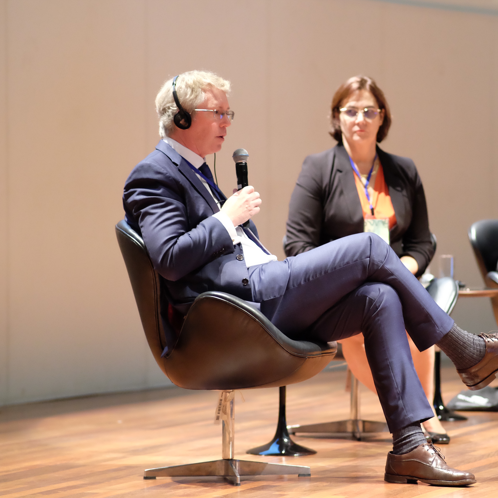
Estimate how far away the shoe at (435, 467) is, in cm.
782.0
